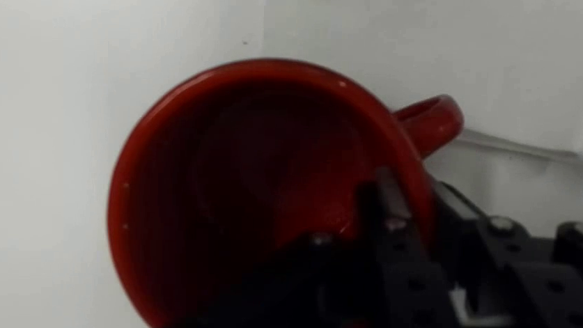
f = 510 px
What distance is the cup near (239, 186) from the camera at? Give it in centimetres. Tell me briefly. Maybe 20.7 centimetres.
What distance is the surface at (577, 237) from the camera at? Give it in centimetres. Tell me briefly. Maybe 11.8 centimetres.
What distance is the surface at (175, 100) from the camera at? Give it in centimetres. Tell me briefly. Maybe 15.3 centimetres.
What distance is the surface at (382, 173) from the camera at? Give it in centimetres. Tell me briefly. Maybe 16.3 centimetres.
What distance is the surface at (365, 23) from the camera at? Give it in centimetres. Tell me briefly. Maybe 22.0 centimetres.
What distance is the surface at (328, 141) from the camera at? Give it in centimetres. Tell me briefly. Maybe 20.1 centimetres.
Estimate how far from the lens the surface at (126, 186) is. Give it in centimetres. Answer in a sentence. The depth is 15.8 centimetres.
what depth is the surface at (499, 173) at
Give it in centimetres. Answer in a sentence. It's about 23.8 centimetres away.
